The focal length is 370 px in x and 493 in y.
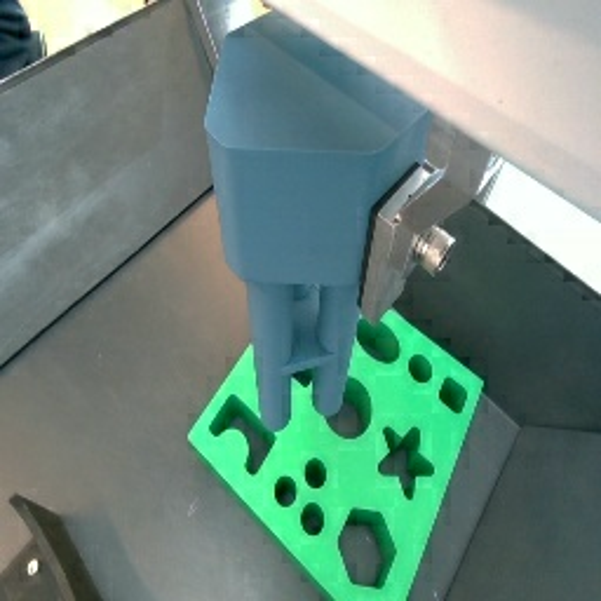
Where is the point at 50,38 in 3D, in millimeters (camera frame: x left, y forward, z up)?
(511, 763, 413)

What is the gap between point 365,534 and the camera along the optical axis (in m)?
0.379

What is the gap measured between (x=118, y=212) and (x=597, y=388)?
0.585 m

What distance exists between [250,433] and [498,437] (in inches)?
11.48

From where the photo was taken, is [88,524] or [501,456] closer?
[88,524]

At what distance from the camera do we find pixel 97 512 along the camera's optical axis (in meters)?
0.383

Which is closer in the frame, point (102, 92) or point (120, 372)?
point (120, 372)

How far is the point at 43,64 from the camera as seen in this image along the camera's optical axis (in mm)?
448

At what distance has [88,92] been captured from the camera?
1.575 ft

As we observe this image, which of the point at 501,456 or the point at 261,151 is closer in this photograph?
the point at 261,151

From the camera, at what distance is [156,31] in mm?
527

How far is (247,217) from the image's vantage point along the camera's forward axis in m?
0.121

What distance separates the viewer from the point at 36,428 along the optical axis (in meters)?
0.417

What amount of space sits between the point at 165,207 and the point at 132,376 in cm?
20.0

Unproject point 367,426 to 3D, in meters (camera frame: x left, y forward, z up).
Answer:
(-0.080, 0.398, -0.103)

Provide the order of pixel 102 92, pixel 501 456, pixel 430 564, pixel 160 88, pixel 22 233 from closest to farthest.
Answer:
pixel 430 564
pixel 501 456
pixel 22 233
pixel 102 92
pixel 160 88

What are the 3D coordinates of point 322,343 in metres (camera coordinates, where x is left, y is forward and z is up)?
(-0.015, 0.186, -0.017)

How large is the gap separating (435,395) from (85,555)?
1.256 ft

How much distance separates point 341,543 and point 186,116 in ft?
1.603

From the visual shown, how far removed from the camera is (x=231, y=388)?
1.288 ft

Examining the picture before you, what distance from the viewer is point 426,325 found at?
0.467 meters

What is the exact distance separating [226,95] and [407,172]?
0.062 m

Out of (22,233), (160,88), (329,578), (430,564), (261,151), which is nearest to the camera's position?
(261,151)
